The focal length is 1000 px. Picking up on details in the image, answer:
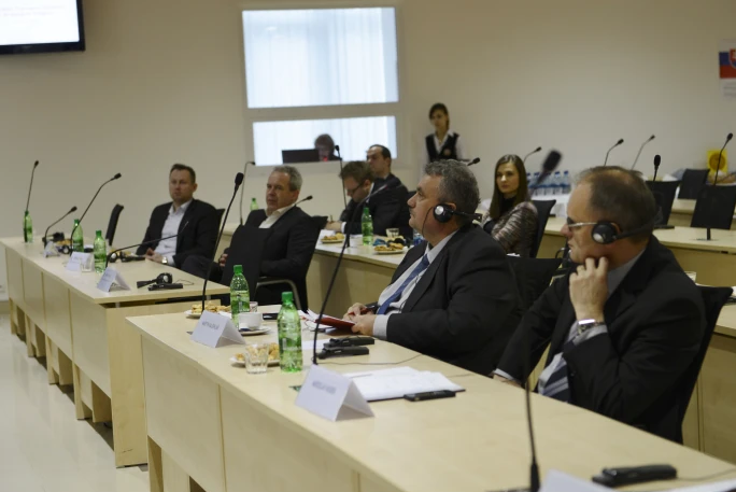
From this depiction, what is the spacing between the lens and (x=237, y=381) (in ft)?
8.21

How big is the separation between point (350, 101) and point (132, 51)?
2.13 metres

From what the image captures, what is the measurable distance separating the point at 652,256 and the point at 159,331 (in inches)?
70.5

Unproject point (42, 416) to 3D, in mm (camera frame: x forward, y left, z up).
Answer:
(5203, 1676, -876)

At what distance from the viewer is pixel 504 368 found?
2.63 meters

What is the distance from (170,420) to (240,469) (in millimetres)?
810

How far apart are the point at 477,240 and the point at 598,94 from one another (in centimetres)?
811

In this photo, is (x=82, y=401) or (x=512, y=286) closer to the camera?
(x=512, y=286)

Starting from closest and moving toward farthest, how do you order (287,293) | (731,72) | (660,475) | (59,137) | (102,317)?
(660,475)
(287,293)
(102,317)
(59,137)
(731,72)

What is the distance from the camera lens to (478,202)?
3.19 metres

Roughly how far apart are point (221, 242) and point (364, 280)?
2.23 m

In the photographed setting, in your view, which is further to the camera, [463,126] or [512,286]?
[463,126]

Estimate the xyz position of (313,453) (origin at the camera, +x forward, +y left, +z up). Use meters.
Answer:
(2.06, 0.11, -0.43)

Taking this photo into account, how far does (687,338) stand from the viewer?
2.16m

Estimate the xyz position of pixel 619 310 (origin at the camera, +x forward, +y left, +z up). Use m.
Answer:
(2.24, -0.56, -0.14)

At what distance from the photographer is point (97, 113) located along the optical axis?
9.22 meters

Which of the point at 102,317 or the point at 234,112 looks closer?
the point at 102,317

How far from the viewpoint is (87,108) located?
9.19 m

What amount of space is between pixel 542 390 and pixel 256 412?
27.2 inches

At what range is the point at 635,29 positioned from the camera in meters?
10.8

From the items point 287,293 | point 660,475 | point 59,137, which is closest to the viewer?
point 660,475

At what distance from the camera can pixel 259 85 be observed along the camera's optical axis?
31.8 feet

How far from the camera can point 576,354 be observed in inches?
87.5
